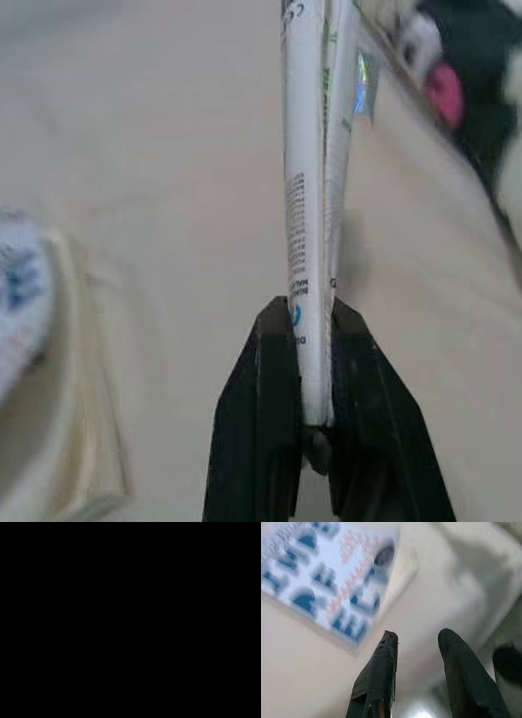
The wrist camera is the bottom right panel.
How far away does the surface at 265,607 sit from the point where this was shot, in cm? The depth is 22.4 centimetres.
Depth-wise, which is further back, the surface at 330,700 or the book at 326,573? The book at 326,573 sits farther back.
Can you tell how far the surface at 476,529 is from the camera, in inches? Looks like 12.8 inches.
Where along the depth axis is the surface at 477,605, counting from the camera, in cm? The depth is 26.5 centimetres.
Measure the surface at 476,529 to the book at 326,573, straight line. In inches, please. Around 10.5 inches, point to point.
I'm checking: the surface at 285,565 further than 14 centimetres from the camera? Yes
